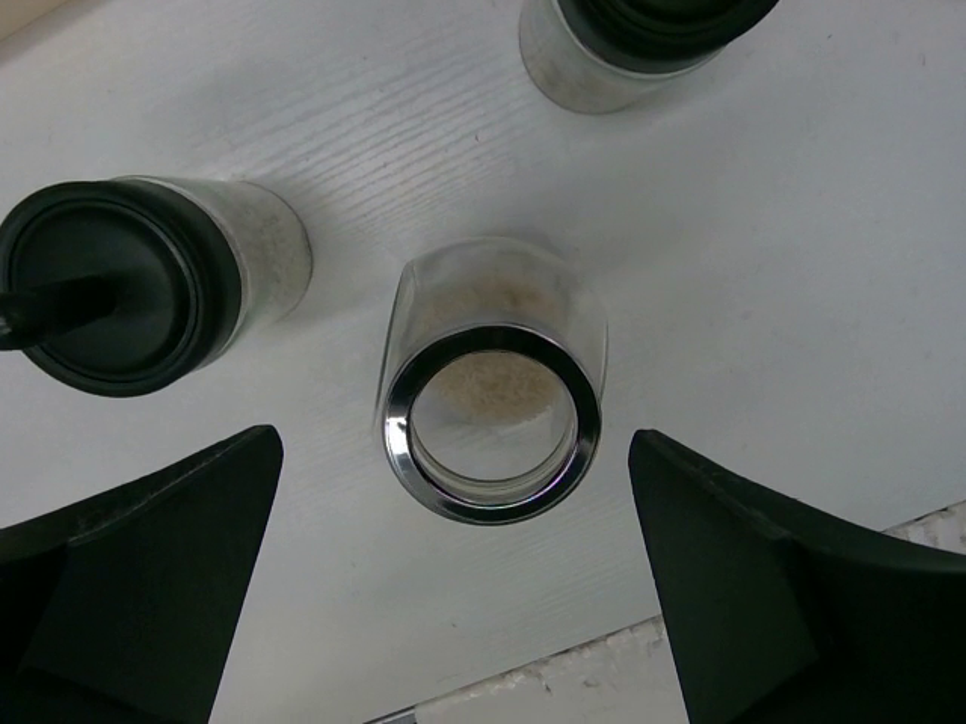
distance from fingertips to the silver-rimmed jar at (521, 418)	141 millimeters
